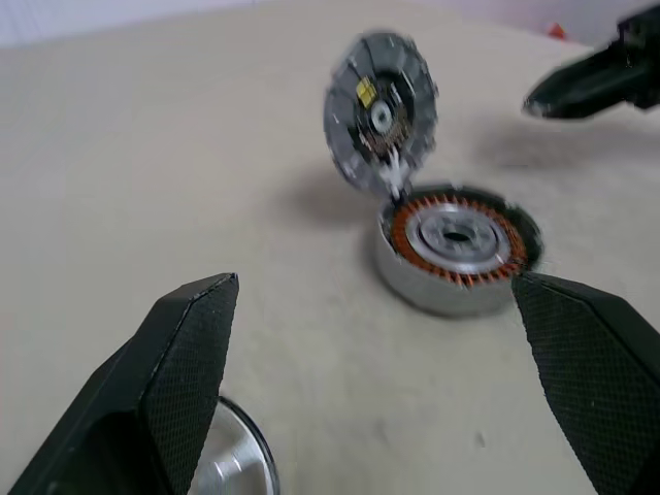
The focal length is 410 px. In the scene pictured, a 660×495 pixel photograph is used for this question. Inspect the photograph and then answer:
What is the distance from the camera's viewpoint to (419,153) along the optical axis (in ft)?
0.756

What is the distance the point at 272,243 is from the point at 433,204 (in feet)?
0.313

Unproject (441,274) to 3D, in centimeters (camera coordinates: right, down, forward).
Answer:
(5.5, 1.2, 20.2)

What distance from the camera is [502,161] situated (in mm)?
321

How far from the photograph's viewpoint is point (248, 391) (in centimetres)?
17.6

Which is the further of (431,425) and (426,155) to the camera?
(426,155)

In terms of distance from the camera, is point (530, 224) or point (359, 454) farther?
point (530, 224)

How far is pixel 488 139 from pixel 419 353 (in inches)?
8.96

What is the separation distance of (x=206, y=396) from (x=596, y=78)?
11.90 inches

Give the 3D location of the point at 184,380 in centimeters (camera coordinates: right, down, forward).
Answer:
(-2.5, 2.2, 6.8)

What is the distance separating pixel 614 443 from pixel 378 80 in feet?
0.593

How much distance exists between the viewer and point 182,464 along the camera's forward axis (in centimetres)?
6.7

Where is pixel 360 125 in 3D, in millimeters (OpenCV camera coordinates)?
(15, -62, 201)

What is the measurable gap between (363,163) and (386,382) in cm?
10.6

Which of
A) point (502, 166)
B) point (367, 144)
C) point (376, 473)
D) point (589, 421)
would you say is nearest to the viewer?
point (589, 421)

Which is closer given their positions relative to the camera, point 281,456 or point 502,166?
point 281,456

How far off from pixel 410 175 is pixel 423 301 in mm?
72

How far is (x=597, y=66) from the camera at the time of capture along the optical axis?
0.267 metres

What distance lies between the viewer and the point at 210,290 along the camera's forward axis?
8.5 centimetres

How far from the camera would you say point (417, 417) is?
0.553ft

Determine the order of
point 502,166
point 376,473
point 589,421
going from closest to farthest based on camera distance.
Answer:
point 589,421, point 376,473, point 502,166

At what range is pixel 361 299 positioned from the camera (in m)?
0.211

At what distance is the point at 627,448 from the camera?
0.064 meters
